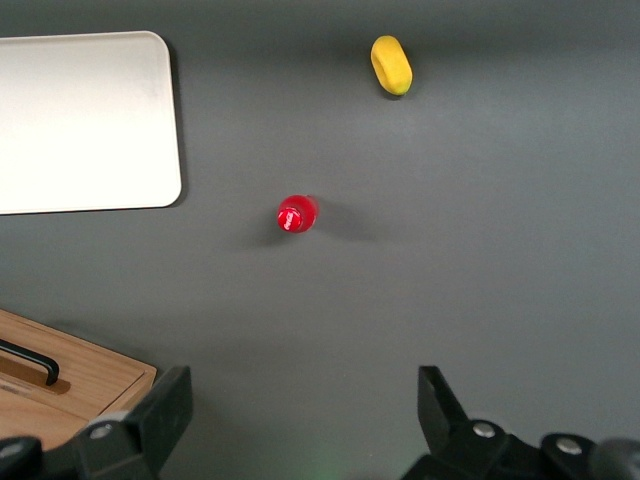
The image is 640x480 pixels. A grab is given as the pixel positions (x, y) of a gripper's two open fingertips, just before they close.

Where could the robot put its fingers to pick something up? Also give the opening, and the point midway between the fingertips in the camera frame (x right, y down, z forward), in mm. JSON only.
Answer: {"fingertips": [[287, 186], [306, 245]], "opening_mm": 87, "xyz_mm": [-38, -34, 542]}

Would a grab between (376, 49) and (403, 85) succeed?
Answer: No

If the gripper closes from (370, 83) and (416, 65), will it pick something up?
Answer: Yes

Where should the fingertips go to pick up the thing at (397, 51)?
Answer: [[369, 77], [410, 57]]

